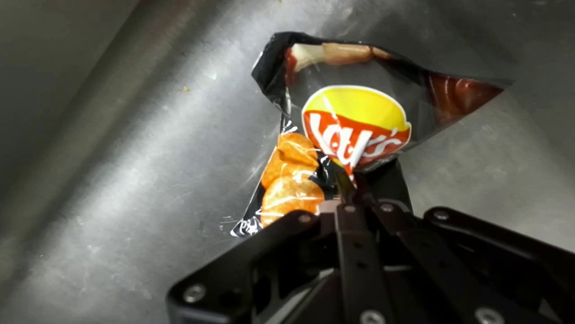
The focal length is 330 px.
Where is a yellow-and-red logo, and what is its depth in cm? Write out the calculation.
Location: (356, 124)
Opposite edges: (313, 143), (396, 100)
Span in pixels = sqrt((396 - 313)**2 + (143 - 100)**2) = 93 px
Physical span ~ 4.2 cm
Distance = focal length * physical span / span in pixels = 330 * 4.2 / 93 = 14.9 cm
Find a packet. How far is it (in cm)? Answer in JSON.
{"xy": [364, 104], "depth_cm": 14.5}
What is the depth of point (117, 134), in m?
0.229
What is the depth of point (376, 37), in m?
0.204
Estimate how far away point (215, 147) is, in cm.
23.2
